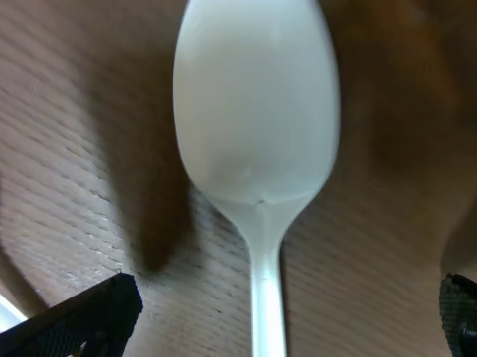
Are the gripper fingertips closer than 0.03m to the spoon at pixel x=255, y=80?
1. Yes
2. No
2
